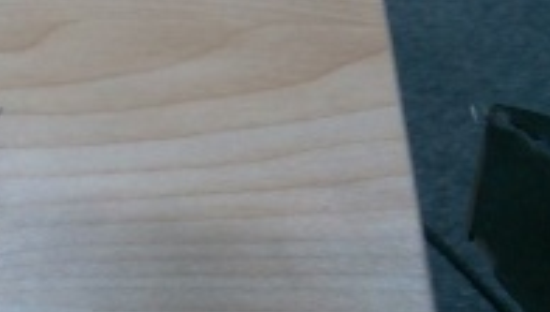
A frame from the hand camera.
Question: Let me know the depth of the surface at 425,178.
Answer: Approximately 37.6 inches.

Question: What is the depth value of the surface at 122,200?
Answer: Depth: 5.4 inches.

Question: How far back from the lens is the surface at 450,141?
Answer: About 39.3 inches from the camera.

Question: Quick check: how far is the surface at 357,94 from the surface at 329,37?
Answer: Just about 0.9 inches.

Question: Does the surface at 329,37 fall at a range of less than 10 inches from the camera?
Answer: yes

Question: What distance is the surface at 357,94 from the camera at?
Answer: Its depth is about 6.3 inches.

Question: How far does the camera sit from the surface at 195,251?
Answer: About 5.2 inches from the camera.

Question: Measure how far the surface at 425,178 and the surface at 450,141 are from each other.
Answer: About 3.3 inches.

